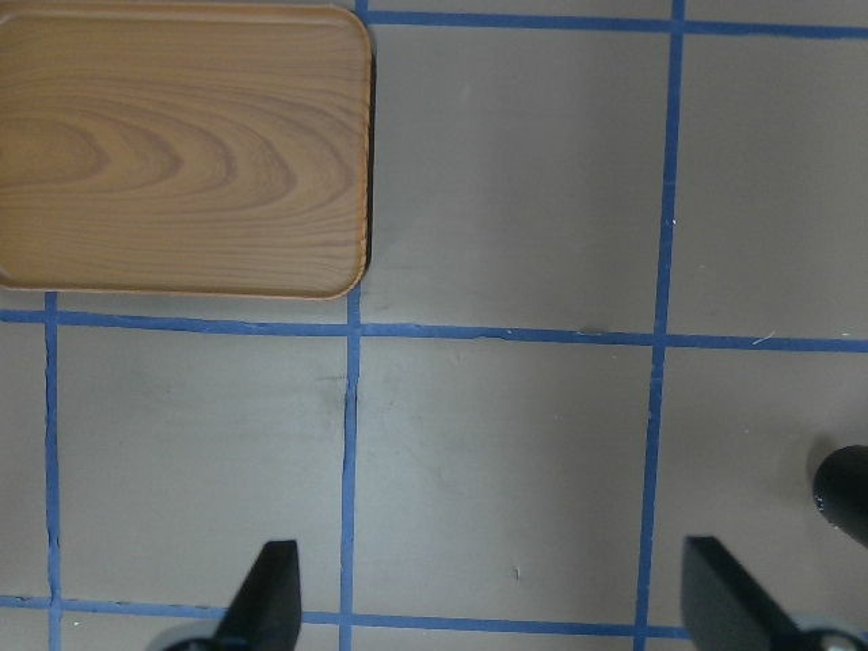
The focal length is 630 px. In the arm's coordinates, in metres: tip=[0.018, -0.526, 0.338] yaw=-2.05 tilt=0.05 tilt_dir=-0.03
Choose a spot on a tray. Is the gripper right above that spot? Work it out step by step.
Tray: pixel (185, 141)
Going straight down, the gripper lands at: (462, 373)
Offset right in the picture ≈ -0.215 m
Offset up in the picture ≈ 0.185 m
Picture right, in the arm's axes = (cos(yaw), sin(yaw)) = (cos(-2.05), sin(-2.05)) = (-0.461, -0.887)
Picture up, in the arm's axes = (-sin(yaw), cos(yaw)) = (0.887, -0.461)
Move = offset right · picture right + offset up · picture up = -0.215 · (-0.461, -0.887) + 0.185 · (0.887, -0.461) = (0.263, 0.105) m
Target = tip + move = (0.018, -0.526) + (0.263, 0.105) = (0.281, -0.421) m
Length of the move = √(0.263² + 0.105²) = 0.283 m
Lined up (within 0.02 m)? 0.283 ≥ 0.02, so no
